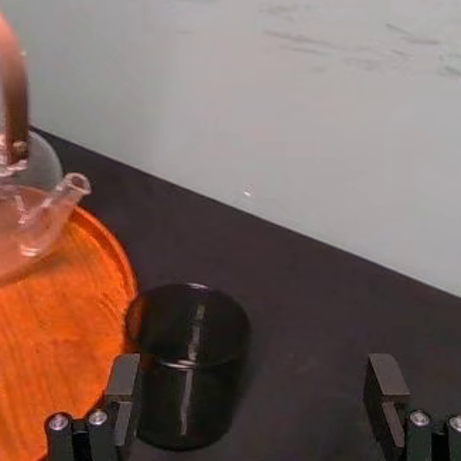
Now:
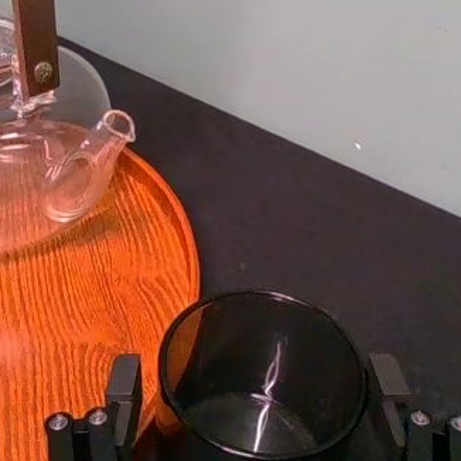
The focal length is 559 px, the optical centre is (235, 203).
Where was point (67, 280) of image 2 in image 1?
[35, 299]
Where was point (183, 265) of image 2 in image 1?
[122, 284]
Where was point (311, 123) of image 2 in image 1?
[212, 177]
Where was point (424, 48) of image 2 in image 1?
[289, 121]
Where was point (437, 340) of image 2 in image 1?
[305, 323]
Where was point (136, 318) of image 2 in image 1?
[92, 322]
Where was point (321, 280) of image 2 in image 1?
[224, 290]
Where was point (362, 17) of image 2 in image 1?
[244, 99]
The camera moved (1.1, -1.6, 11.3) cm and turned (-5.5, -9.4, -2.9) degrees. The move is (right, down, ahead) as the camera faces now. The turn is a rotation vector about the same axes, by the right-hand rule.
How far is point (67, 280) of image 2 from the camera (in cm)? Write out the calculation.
Same point in image 1: (35, 299)
Lens distortion: small
Corrected for the turn = (35, 299) rotated by (5.5, 9.4, 2.9) degrees = (132, 234)
Shift in x = 132 − 67 = 65 px
Pixels from centre = 132 − 235 = -103 px
Depth = (focal length × move right − pixels from centre × move ahead) ÷ shift = (559 × 1.1 − (-103) × 11.3) ÷ 65 = (614.9 − (-1163.9)) ÷ 65 = 1778.8 ÷ 65 = 27.4 cm
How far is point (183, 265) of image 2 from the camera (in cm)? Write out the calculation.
Same point in image 1: (122, 284)
Lens distortion: small
Corrected for the turn = (122, 284) rotated by (5.5, 9.4, 2.9) degrees = (213, 225)
Shift in y = 225 − 265 = -40 px
Pixels from centre = 225 − 203 = 22 px
Depth = (focal length × move down − pixels from centre × move ahead) ÷ shift = (559 × (-1.6) − 22 × 11.3) ÷ (-40) = (-894.4 − 248.6) ÷ (-40) = -1143 ÷ (-40) = 28.6 cm
